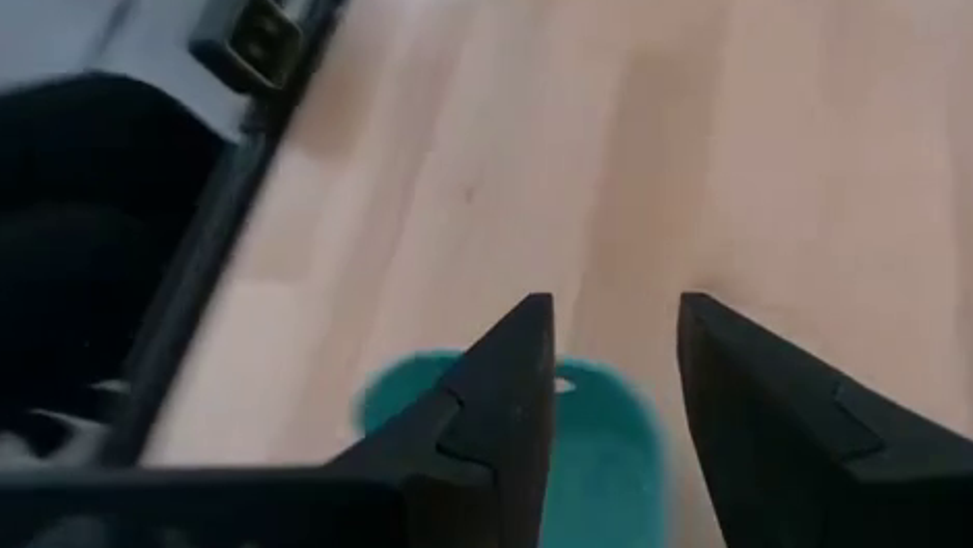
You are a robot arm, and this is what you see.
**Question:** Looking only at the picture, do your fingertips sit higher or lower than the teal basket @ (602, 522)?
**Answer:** higher

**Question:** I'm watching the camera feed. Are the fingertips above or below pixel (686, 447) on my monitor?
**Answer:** above

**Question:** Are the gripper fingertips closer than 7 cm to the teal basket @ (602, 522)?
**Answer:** no

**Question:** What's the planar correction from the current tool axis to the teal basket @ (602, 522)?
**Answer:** 0.3 cm to the right / 10.9 cm down

